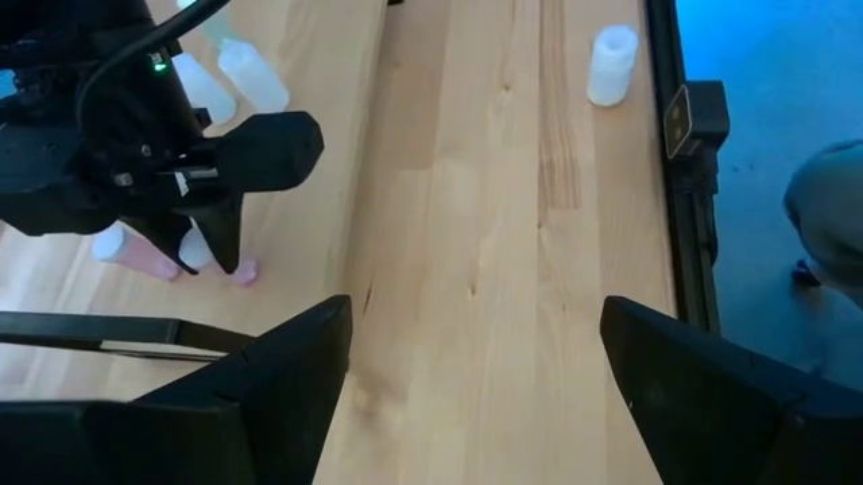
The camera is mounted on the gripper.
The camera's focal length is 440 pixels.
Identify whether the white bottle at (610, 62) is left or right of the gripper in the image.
right
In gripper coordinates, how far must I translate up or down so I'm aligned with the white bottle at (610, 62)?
up: 0.075 m
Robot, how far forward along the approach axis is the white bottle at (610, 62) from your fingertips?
0.268 m
